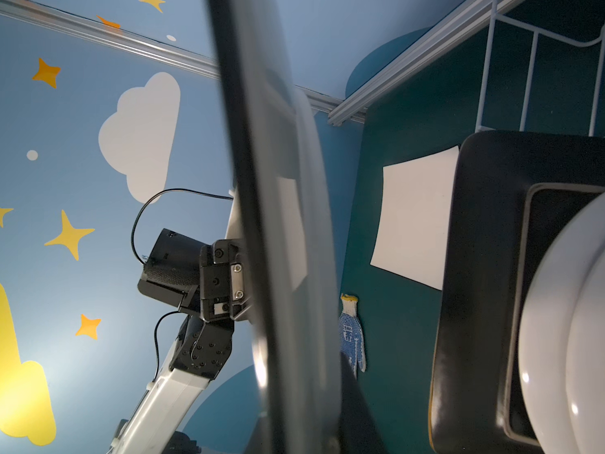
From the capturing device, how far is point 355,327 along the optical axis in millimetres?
682

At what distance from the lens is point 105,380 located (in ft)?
2.357

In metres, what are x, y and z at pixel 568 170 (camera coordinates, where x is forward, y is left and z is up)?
(0.157, -0.157, 0.031)

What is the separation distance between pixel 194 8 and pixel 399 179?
0.521 meters

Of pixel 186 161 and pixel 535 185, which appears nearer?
pixel 535 185

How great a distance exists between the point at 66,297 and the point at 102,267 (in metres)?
0.099

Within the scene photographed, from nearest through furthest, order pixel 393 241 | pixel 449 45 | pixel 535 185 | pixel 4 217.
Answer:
pixel 535 185 < pixel 449 45 < pixel 393 241 < pixel 4 217

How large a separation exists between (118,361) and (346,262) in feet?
2.082

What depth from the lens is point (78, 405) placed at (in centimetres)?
70.8

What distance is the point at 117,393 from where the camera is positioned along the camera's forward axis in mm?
728

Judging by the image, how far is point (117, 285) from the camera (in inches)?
27.78

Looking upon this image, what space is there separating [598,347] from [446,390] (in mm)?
80

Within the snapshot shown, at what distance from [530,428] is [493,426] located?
0.060 feet

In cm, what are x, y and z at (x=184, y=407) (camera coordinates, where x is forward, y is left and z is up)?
(37.1, 15.3, -21.8)

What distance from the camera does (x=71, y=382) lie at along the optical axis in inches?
27.51

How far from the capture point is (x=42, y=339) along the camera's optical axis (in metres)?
0.674

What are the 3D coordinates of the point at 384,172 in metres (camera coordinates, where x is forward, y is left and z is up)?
(0.636, -0.194, 0.121)

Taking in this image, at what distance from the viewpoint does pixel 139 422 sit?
37.1cm

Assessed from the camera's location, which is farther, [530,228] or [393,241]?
[393,241]

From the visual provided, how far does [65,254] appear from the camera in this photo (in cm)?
66.9

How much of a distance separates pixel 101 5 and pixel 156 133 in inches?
10.10

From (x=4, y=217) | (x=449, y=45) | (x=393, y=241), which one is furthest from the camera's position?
(x=4, y=217)

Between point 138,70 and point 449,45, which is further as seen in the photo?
point 138,70
